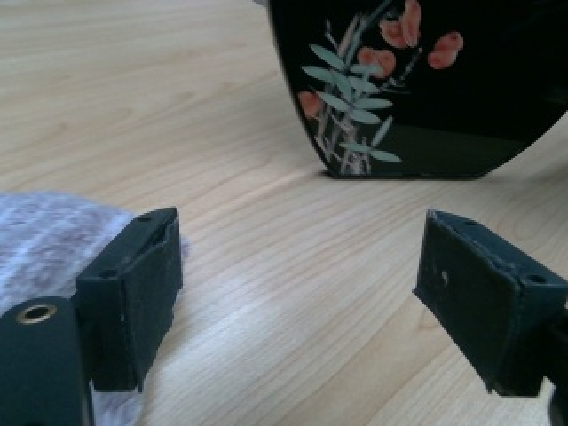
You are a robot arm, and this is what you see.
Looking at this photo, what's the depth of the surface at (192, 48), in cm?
approximately 34.1 centimetres
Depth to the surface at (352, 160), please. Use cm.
approximately 23.0 centimetres
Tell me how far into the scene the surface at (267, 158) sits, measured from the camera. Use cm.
approximately 24.3 centimetres
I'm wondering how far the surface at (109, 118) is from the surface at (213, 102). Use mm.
approximately 74 millimetres
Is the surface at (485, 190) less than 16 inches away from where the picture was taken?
yep
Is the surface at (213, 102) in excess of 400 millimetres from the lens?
nope
